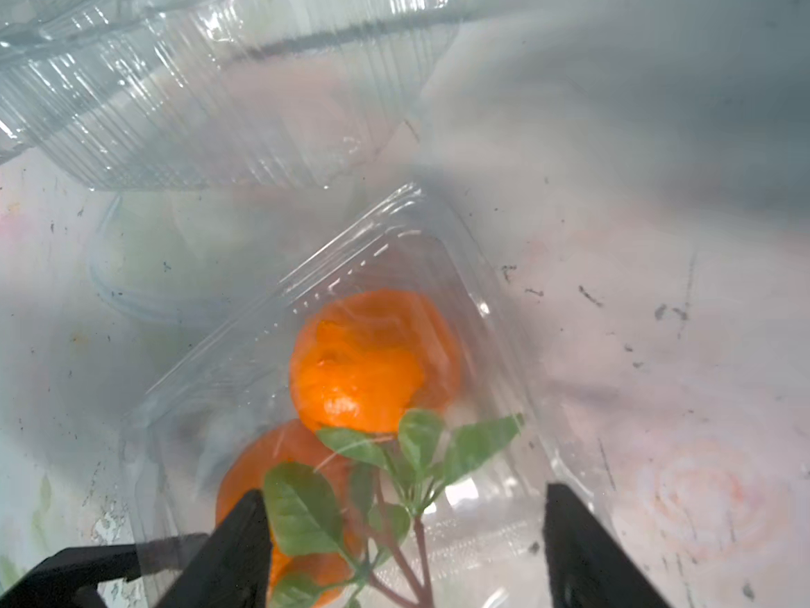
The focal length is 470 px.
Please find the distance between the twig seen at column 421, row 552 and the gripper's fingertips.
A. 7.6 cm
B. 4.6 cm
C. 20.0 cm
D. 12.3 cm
D. 12.3 cm
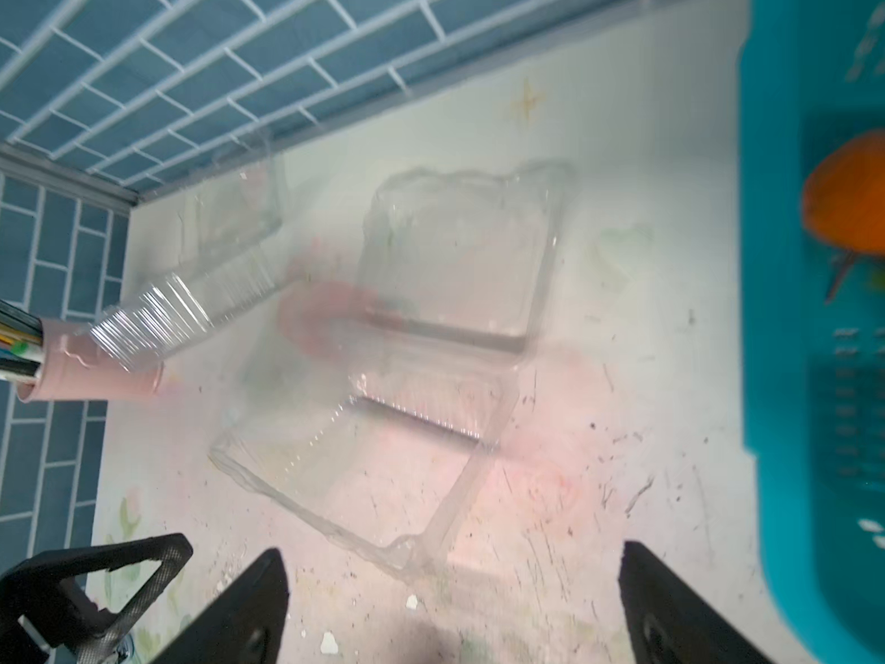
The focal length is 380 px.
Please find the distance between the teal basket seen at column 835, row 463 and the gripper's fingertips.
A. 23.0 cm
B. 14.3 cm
A. 23.0 cm
